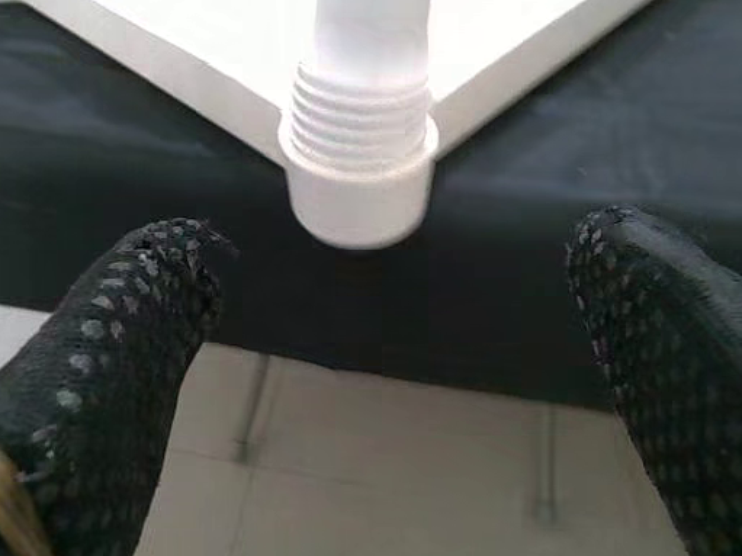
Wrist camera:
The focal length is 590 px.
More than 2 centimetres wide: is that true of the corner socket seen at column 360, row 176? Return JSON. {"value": true}
